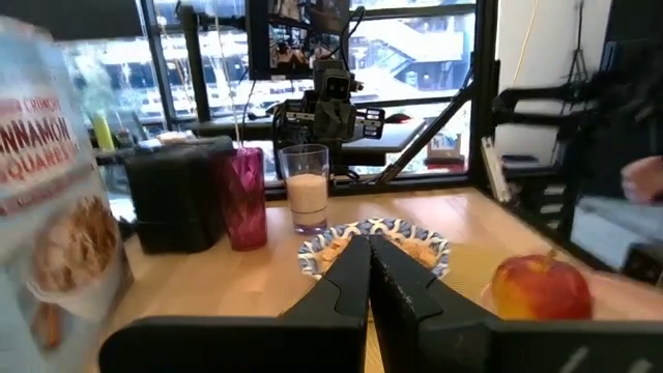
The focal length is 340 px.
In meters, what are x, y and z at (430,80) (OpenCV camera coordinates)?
(1.003, -1.149, 3.503)

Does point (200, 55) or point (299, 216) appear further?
point (200, 55)

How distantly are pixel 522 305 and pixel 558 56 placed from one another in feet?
12.156

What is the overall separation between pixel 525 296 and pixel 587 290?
0.155ft

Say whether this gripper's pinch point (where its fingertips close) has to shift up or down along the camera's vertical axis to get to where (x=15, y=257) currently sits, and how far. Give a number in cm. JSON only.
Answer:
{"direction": "down", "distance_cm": 3.3}

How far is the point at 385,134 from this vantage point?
1162 millimetres

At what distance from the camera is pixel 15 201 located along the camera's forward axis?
263 millimetres

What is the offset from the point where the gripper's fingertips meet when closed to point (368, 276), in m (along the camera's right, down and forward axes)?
(-0.003, 0.000, -0.034)

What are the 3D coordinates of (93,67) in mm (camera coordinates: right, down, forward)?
(-2317, -1175, 3192)

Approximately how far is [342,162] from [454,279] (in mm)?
624

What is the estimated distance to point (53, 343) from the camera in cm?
28.9

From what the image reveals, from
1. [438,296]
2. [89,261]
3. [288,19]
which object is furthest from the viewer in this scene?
[288,19]

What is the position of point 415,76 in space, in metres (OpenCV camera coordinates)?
(0.848, -1.187, 3.489)

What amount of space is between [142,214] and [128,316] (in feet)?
0.600

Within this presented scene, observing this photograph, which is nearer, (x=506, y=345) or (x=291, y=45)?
(x=506, y=345)

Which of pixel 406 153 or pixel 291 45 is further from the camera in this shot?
pixel 291 45

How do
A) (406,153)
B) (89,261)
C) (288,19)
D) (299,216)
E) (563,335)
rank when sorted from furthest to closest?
(288,19) > (406,153) > (299,216) > (89,261) > (563,335)

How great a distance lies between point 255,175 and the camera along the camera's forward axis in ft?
1.696

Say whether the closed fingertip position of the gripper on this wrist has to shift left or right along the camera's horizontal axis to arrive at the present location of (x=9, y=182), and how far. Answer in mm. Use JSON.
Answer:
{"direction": "left", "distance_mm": 265}

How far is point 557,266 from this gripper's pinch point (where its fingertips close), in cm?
24.1

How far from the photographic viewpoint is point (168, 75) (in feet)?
10.804

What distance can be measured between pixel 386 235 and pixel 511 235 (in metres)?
0.220

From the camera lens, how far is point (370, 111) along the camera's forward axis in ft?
2.017

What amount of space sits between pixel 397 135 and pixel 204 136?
0.682 m

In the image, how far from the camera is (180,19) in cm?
113.8

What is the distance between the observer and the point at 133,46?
319.3cm

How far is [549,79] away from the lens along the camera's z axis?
3.165m
